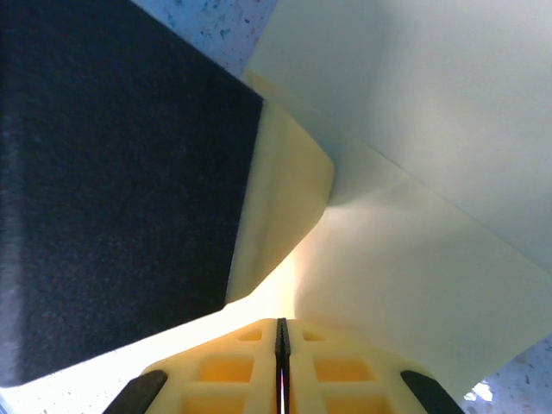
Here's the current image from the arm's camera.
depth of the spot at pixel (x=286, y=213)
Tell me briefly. The depth of the spot at pixel (x=286, y=213) is 6.2 centimeters.
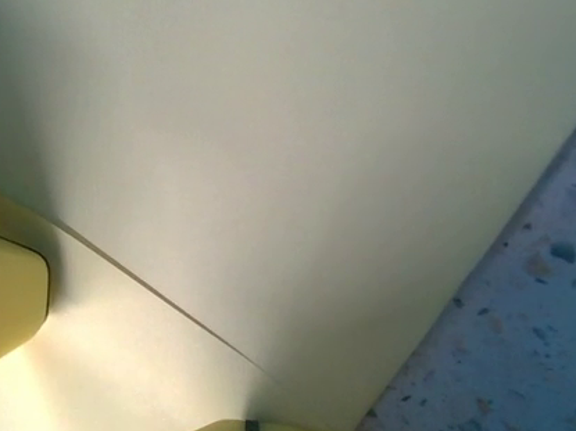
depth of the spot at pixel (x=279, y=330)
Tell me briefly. The depth of the spot at pixel (x=279, y=330) is 8.5 centimeters.
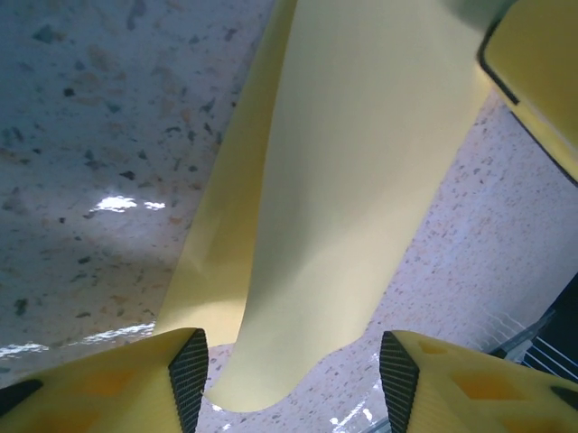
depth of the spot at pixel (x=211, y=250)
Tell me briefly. The depth of the spot at pixel (x=211, y=250) is 9.4 centimeters.
